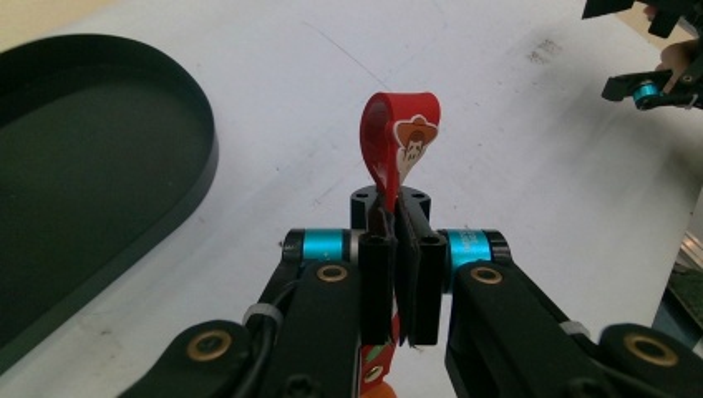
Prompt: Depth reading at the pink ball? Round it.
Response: not in view

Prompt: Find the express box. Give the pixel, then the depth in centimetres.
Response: no express box visible

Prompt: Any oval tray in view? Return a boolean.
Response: true

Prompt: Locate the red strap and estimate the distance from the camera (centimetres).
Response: (397,145), 9 centimeters

